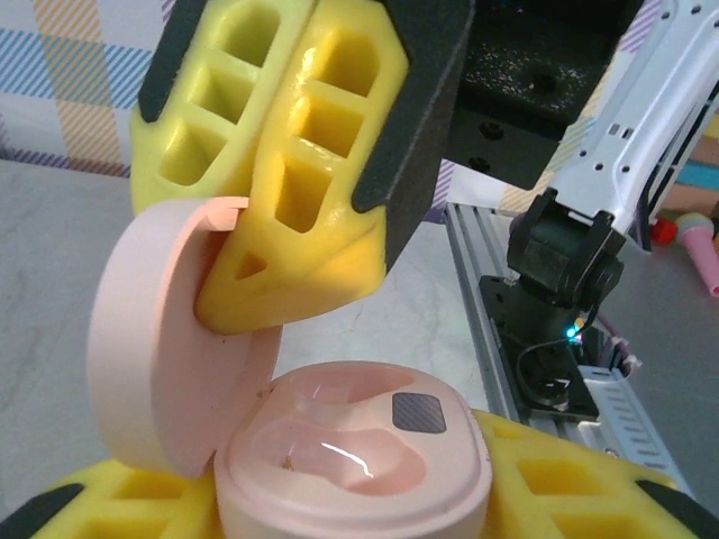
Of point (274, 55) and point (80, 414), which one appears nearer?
point (274, 55)

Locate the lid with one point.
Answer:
[158,349]

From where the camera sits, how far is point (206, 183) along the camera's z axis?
0.075m

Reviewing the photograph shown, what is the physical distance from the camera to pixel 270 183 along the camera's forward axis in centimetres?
7.4

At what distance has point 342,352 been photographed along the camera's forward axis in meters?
0.404

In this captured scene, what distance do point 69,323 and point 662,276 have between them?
71.0 cm

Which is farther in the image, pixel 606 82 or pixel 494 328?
pixel 606 82

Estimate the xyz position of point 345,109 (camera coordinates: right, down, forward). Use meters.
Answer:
(-0.001, -0.026, 0.072)

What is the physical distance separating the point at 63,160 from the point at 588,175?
0.758m

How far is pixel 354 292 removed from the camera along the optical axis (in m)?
0.087

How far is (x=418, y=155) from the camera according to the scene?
0.244ft

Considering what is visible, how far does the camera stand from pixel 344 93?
0.072 meters

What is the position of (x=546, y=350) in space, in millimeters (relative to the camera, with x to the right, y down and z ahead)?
(185, 76, 419)

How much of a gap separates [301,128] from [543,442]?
66 millimetres

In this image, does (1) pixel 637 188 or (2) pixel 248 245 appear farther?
(1) pixel 637 188

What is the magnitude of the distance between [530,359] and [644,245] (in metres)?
0.364

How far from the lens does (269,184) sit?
0.074m

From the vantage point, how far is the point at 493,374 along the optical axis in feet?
1.335
